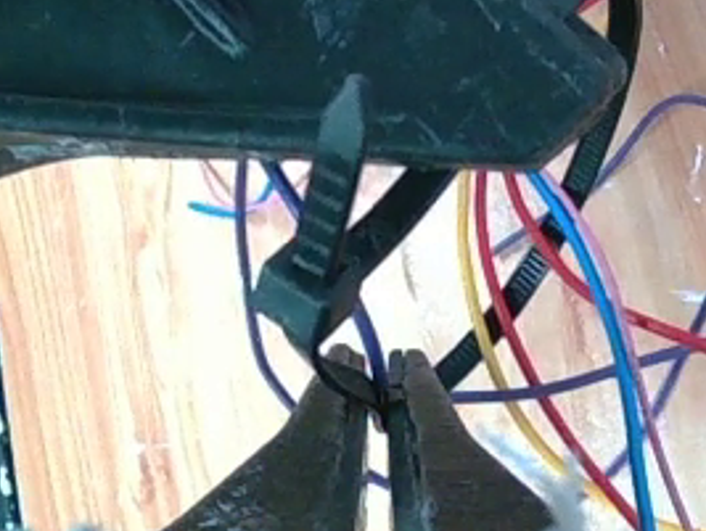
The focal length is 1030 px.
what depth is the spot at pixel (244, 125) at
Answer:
Roughly 10.5 cm.
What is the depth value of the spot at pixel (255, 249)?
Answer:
Roughly 28.7 cm.
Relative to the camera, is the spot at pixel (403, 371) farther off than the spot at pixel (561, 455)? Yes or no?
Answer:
No.
